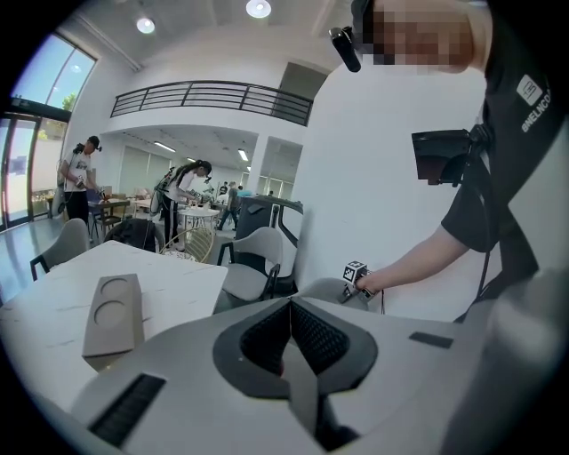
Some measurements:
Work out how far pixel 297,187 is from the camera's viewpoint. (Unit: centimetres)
248.7
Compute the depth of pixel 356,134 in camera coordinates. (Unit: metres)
0.901
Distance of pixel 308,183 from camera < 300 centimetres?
Yes
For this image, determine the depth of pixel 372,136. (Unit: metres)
0.713
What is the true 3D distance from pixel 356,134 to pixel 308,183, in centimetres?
104.4
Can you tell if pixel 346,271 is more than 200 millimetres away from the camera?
Yes
